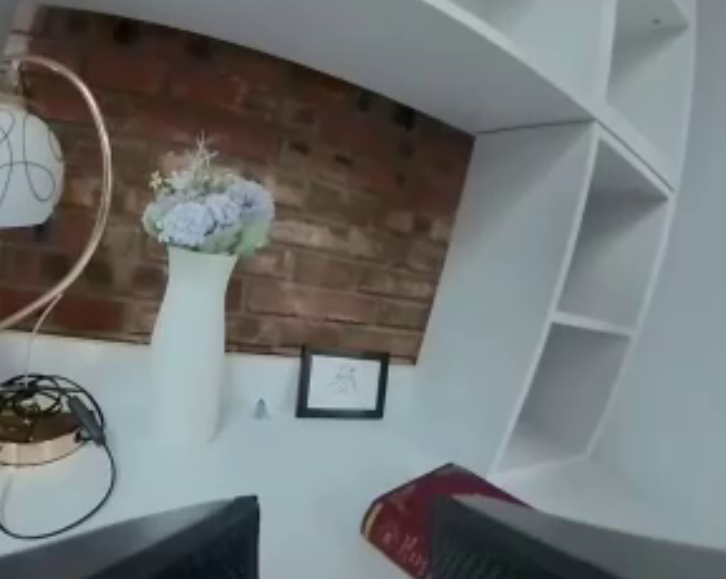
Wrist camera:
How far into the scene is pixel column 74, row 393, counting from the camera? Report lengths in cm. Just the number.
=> 40.8
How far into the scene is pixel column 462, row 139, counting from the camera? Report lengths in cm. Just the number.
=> 70.4
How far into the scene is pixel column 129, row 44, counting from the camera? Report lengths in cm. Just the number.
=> 43.4
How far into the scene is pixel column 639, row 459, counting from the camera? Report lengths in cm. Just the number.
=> 62.5
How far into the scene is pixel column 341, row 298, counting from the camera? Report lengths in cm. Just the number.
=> 67.3
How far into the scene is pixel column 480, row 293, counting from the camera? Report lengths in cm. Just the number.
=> 56.7
